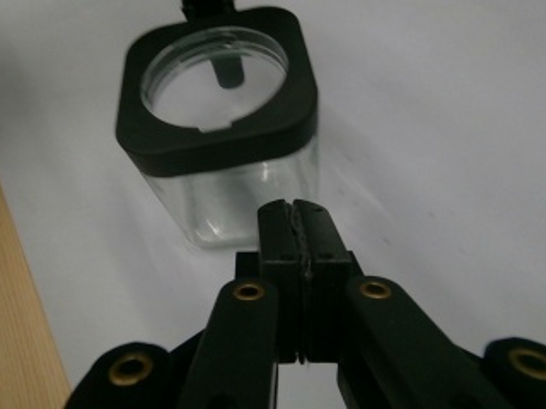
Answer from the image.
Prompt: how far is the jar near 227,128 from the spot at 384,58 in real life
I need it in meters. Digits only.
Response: 0.174

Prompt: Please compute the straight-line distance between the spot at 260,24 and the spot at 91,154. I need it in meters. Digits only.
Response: 0.148

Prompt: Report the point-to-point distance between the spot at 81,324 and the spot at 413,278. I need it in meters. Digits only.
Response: 0.163

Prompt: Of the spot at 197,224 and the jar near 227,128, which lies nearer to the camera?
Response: jar near 227,128

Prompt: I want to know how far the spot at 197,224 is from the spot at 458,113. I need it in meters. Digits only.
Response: 0.165

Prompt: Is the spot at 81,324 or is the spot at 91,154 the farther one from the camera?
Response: spot at 91,154

